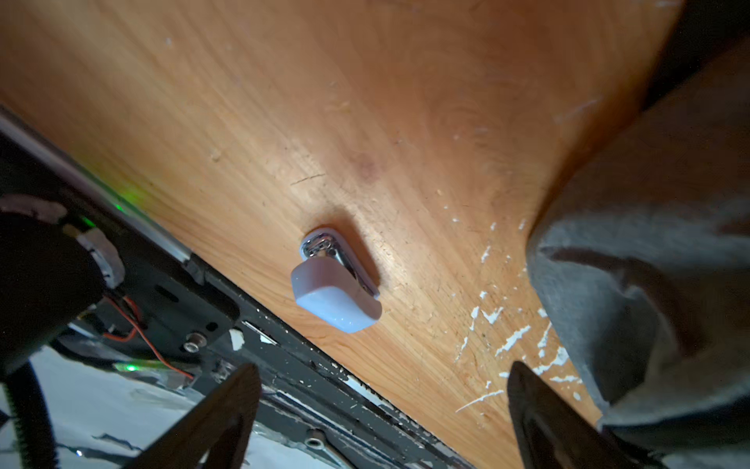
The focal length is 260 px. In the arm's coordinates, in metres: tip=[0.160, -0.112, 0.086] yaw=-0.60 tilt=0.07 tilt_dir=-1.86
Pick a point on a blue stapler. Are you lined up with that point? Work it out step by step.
Blue stapler: pixel (337, 292)
Going straight down, the gripper lands at: (373, 247)
Offset right in the image ≈ -0.019 m
Offset up in the image ≈ -0.002 m
Image right, in the arm's axes = (cos(yaw), sin(yaw)) = (cos(-0.60), sin(-0.60)) = (0.825, -0.565)
Image up, in the arm's axes = (-sin(yaw), cos(yaw)) = (0.565, 0.825)
Move = offset right × image right + offset up × image up = -0.019 × (0.825, -0.565) + (-0.002) × (0.565, 0.825) = (-0.017, 0.009) m
Goal = tip + move = (0.160, -0.112) + (-0.017, 0.009) = (0.143, -0.103) m
Length of the move = √((-0.017)² + 0.009²) = 0.019 m
Lined up (within 0.02 m)? 0.019 < 0.02, so yes
